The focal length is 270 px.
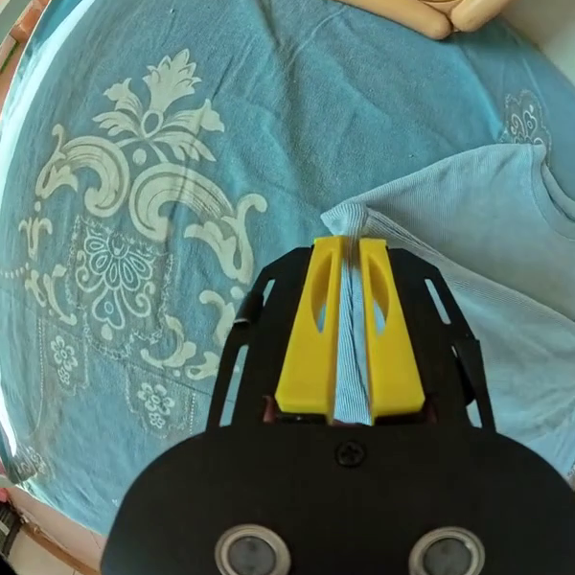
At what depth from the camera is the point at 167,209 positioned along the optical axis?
0.311 meters

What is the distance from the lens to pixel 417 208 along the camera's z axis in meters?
0.309

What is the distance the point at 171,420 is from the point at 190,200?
0.313 m

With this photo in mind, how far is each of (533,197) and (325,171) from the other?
0.357m

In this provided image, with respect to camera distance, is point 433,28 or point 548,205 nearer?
point 433,28

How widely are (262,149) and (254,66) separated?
11.6 cm

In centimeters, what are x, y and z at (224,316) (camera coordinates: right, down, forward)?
(-8.0, 3.7, 34.1)

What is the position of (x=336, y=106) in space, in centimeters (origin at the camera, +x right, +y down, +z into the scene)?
(5.3, -22.6, 28.5)

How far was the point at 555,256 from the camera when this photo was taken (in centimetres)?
32.2

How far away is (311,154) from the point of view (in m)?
0.299

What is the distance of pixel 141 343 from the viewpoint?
346 mm

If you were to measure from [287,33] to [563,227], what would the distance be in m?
0.579

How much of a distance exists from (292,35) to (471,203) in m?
0.351

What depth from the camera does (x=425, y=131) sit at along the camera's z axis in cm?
29.0

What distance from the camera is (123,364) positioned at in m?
0.352

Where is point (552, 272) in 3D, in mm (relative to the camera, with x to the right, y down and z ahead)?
(476, -9, 328)

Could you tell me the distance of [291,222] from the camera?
31.5 cm

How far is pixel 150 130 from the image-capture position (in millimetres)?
289

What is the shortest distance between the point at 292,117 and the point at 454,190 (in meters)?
0.241
